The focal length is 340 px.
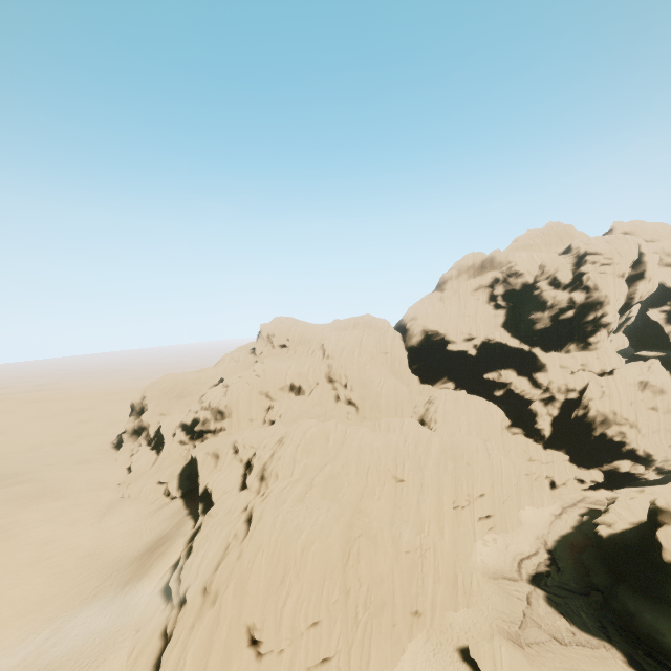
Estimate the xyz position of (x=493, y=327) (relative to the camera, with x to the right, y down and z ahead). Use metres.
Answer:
(29.78, -1.48, 63.31)

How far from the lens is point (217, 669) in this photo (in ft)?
73.9

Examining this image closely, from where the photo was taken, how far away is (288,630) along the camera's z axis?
76.1 feet

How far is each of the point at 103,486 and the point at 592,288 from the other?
83999mm

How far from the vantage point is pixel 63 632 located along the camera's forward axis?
27.8 meters

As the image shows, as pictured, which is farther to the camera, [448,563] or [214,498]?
[214,498]

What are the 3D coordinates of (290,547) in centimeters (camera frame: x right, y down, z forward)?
(-346, 1646, 2602)

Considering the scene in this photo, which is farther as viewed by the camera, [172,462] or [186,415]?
[186,415]

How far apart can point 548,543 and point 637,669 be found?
14849 mm

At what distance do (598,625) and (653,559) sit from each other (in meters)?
7.63

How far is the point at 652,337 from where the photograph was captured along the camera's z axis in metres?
64.4

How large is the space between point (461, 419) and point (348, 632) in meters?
34.0

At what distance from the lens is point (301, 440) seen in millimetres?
35844

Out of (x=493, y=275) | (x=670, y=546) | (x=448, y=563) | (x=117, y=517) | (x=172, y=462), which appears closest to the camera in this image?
(x=670, y=546)

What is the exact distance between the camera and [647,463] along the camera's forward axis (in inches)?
1941

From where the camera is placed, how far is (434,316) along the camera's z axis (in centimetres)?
6762

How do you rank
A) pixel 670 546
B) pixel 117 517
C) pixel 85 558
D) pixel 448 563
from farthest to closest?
pixel 117 517 → pixel 85 558 → pixel 448 563 → pixel 670 546

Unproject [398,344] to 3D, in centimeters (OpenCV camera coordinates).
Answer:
(1279, 180, 6762)

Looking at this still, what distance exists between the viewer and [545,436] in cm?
5216

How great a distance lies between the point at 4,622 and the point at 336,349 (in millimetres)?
45390

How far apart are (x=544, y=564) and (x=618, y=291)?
41715mm

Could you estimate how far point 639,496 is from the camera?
124 feet

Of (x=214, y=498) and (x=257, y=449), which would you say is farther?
(x=257, y=449)
